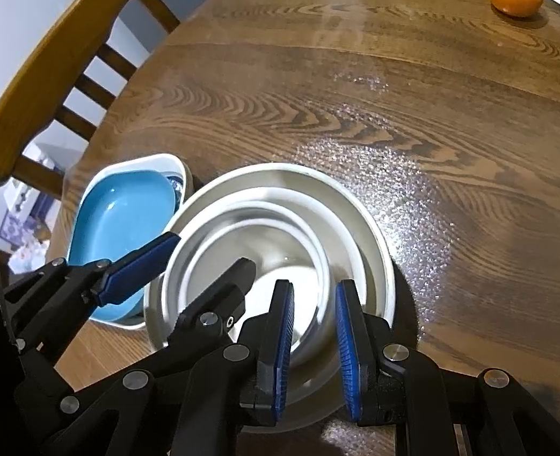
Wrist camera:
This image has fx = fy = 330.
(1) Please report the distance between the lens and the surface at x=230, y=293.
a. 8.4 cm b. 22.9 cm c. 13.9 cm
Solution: c
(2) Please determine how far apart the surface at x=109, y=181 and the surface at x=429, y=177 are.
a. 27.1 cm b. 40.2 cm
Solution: a
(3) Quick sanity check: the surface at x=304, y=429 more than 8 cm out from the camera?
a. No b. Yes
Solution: b
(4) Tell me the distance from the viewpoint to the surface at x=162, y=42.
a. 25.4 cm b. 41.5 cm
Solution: b
